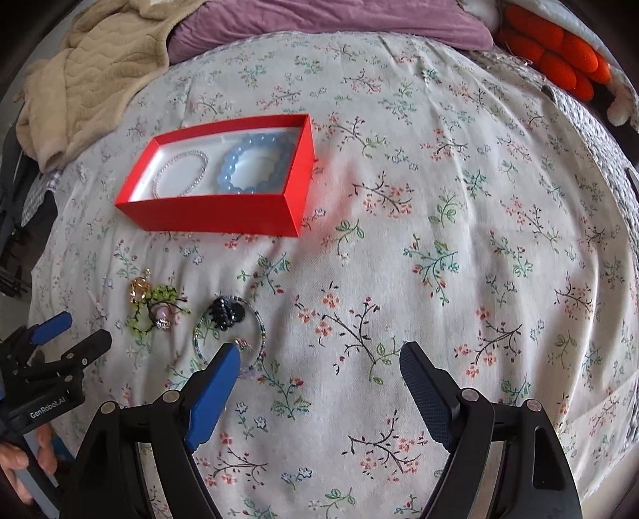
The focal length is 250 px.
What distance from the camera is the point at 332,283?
0.575 feet

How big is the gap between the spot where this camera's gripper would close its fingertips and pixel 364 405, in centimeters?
5.6

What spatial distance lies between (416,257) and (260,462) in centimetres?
19.3

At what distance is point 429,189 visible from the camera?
196mm

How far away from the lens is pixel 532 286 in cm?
15.3

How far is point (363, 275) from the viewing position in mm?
175

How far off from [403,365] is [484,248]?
13.9 centimetres

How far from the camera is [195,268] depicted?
0.192 metres

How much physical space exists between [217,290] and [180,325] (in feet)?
0.147

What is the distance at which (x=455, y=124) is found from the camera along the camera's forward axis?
217mm

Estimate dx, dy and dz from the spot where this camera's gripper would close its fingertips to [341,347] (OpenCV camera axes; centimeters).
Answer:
(1.3, 0.9, 3.4)

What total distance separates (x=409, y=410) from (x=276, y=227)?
0.166m

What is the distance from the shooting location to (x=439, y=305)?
0.164 meters

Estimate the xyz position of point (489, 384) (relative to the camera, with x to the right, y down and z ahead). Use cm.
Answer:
(12.3, 7.6, 13.7)

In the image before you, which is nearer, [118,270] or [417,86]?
[118,270]

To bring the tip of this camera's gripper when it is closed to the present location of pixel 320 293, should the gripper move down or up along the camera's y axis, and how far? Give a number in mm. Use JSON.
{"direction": "up", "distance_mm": 28}

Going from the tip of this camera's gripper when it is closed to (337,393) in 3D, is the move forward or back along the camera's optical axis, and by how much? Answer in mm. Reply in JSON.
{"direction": "forward", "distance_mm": 23}

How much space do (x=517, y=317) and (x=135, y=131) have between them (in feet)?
1.913

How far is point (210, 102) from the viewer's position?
0.261 metres

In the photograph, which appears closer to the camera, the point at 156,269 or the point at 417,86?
the point at 156,269

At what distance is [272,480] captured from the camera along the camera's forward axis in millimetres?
132

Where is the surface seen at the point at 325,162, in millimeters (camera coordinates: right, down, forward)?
(4, -113, 218)

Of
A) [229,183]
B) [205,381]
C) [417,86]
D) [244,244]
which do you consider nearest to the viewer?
[205,381]

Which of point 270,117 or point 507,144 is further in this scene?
point 507,144

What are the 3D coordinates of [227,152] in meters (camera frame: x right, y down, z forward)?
(-0.085, -0.116, 0.190)

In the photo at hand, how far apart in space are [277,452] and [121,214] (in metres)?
0.305

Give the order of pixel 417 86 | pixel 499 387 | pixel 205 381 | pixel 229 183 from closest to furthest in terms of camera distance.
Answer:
pixel 205 381, pixel 499 387, pixel 229 183, pixel 417 86
